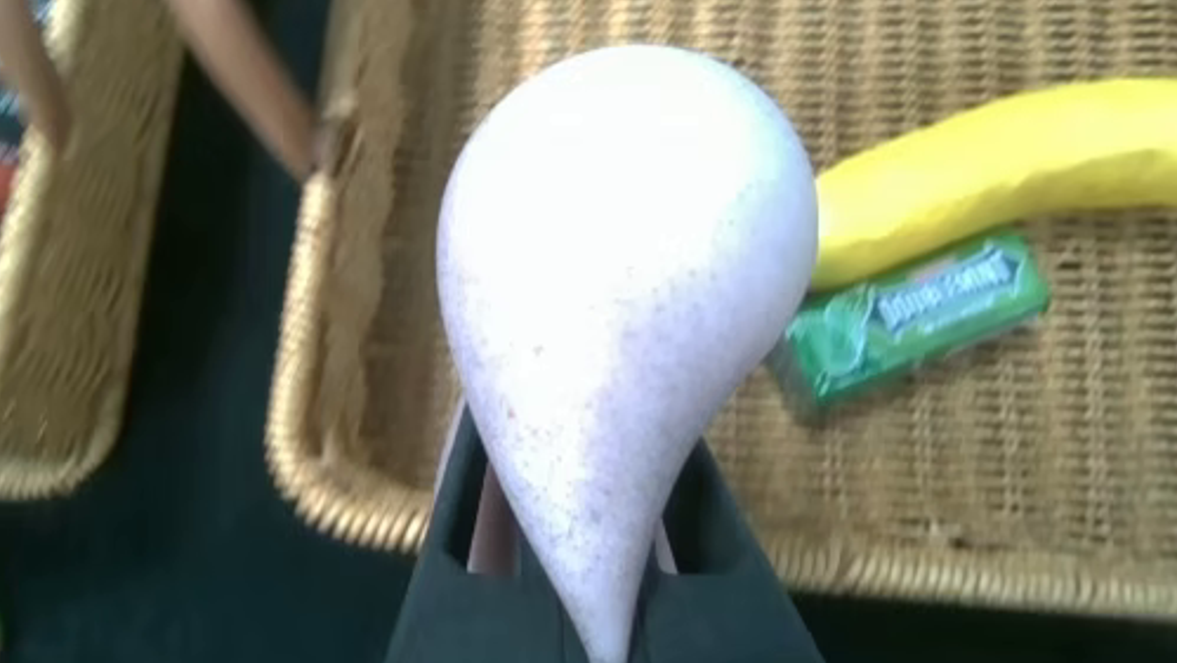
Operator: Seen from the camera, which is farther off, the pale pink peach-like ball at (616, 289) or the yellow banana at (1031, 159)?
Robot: The yellow banana
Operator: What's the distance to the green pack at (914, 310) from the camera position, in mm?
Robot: 232 mm
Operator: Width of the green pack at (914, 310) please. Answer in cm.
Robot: 3 cm
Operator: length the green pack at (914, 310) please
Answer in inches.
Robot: 3 in
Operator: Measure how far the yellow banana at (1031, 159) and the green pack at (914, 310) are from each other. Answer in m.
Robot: 0.05 m
